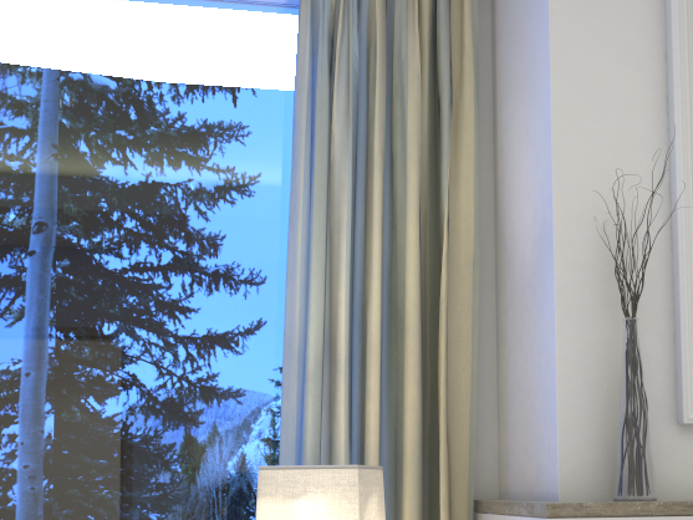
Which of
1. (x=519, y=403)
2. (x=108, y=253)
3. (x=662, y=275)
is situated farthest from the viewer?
(x=108, y=253)

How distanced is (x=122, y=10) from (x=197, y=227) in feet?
1.67

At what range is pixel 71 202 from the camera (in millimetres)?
2469

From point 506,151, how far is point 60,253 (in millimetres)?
999

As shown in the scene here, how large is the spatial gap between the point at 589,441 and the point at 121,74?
51.5 inches

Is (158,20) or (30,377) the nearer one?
(30,377)

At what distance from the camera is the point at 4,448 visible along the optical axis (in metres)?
2.34

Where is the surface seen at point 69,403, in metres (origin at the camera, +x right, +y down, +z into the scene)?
(-0.59, 0.31, 2.38)

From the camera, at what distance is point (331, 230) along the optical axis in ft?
7.87

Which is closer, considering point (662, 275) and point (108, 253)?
point (662, 275)

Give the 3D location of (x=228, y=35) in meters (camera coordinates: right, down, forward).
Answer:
(-0.27, -0.50, 2.60)

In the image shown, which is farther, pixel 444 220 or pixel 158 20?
pixel 158 20

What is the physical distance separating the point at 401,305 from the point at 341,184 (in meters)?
0.29

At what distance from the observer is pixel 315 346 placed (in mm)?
2326

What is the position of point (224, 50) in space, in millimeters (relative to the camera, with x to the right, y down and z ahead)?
(-273, -468, 2594)

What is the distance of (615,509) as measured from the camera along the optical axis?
195 centimetres

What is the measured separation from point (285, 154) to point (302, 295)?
14.4 inches

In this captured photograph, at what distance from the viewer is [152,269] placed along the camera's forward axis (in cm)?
247

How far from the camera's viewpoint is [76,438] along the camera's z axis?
2.37 m

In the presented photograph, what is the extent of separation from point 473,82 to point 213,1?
0.62 m

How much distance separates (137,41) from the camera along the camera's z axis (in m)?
2.57

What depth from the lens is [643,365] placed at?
83.4 inches

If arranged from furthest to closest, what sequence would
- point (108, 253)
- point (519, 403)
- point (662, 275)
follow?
point (108, 253) → point (519, 403) → point (662, 275)
